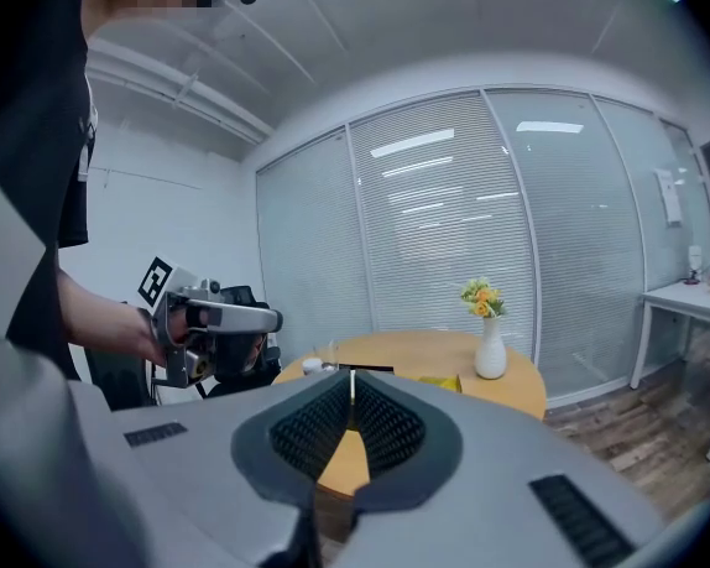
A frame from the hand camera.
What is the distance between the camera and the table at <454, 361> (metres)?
About 0.65 metres
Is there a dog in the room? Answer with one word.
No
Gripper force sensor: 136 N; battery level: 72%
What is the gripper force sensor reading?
The gripper force sensor reads 136 N.
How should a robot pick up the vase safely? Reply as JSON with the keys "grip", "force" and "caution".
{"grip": "around the body of the vase", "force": "gentle but firm", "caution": "keep it upright so that nothing spills or breaks"}
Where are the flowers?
The flowers are in a white vase on the round wooden table.
